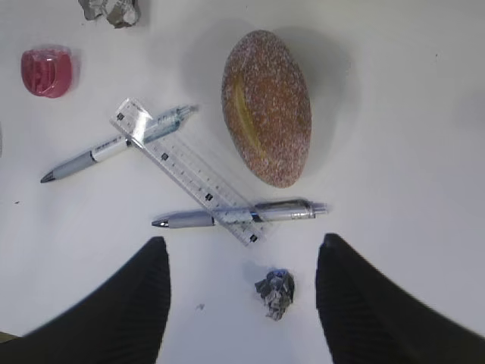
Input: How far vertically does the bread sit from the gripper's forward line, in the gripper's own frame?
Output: up 0.008 metres
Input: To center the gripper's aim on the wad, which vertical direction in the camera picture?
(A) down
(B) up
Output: A
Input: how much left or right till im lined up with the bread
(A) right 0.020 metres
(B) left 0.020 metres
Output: A
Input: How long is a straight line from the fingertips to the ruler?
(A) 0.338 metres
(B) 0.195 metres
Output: B
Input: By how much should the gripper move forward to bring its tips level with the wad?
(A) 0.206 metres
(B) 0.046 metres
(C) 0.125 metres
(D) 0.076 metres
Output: C
